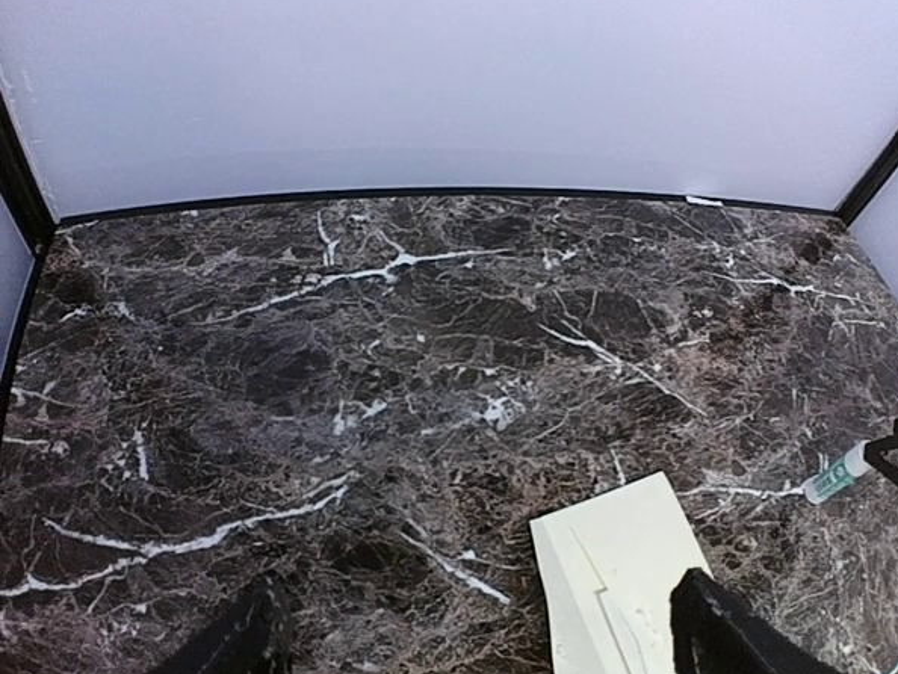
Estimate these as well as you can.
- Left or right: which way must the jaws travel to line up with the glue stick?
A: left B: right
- B
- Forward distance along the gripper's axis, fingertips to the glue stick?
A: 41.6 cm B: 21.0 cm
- B
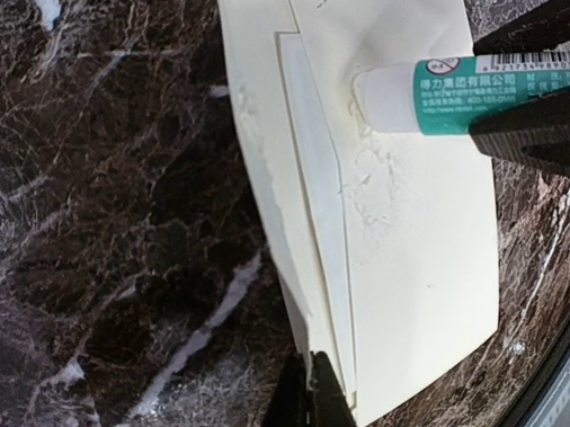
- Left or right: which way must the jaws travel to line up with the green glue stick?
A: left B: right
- B
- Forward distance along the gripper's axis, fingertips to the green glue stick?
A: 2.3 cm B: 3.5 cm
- B
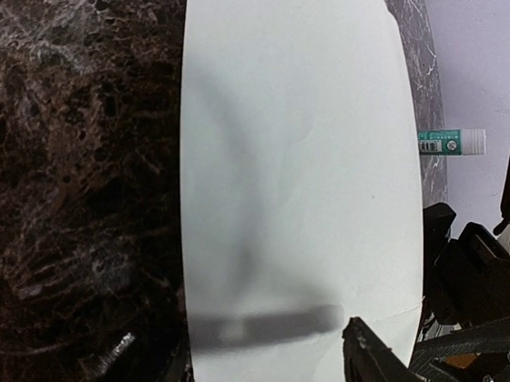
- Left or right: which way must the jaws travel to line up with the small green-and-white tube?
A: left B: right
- B
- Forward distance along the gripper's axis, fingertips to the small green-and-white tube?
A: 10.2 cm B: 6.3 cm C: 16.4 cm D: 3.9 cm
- C
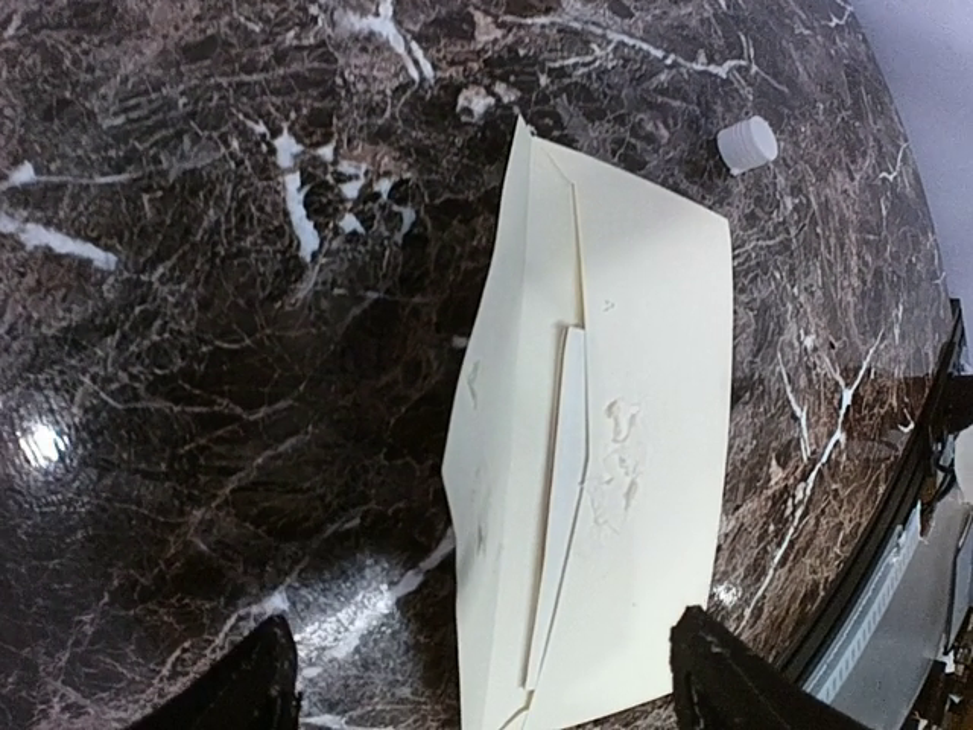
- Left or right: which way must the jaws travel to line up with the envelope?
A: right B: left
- A
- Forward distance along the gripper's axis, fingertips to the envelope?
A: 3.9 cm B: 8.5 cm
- B
